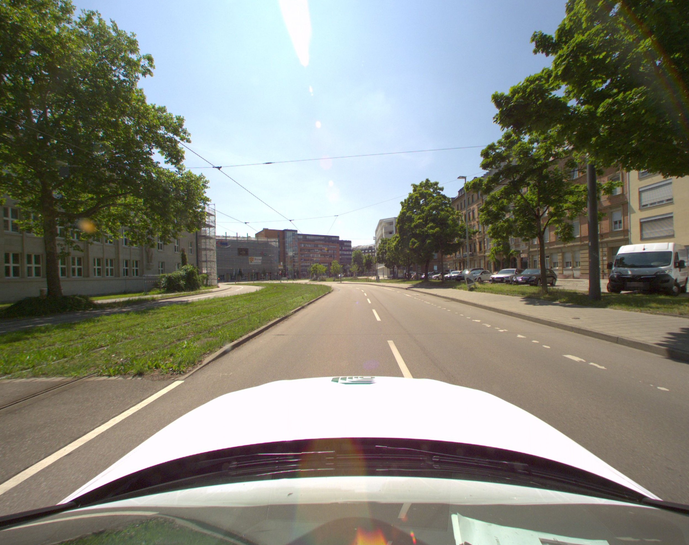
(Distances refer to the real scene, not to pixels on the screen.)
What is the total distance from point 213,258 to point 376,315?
142 feet

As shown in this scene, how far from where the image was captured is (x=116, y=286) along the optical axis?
29.7 meters

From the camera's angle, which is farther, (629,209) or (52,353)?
(629,209)

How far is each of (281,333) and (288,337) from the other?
1.79ft

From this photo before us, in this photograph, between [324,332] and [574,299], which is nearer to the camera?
[324,332]

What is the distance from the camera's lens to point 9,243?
21082mm

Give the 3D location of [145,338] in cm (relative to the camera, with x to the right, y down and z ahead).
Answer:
(-501, 163, 683)

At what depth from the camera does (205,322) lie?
30.2 ft

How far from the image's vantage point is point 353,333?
722cm

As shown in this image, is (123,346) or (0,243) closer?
(123,346)

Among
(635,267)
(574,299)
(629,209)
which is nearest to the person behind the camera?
(574,299)

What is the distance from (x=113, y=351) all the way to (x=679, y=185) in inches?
1410

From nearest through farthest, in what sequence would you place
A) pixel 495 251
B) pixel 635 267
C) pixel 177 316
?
pixel 177 316 < pixel 635 267 < pixel 495 251

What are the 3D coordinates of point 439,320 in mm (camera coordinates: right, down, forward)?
(3270, 1639, 9126)

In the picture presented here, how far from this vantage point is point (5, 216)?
68.1 feet

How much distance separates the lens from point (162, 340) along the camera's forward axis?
6667 millimetres

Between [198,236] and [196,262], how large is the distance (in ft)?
13.8

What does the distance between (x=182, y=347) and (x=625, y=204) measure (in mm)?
36523

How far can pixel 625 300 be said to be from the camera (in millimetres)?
10291

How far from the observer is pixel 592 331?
21.1ft

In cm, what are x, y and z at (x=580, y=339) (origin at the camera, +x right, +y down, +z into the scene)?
(558, 157, 620)

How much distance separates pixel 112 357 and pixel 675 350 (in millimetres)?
10574

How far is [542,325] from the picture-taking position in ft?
26.0
